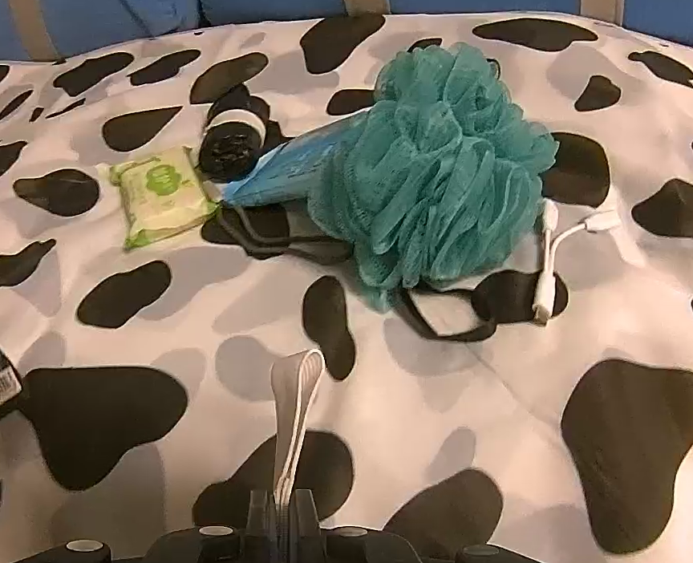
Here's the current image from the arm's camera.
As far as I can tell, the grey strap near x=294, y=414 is 15.4 centimeters from the camera.
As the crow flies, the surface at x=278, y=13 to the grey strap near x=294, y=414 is 51.9 centimeters.
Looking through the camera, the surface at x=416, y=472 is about 23.7 centimeters away.
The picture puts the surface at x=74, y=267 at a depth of 36.4 centimeters.
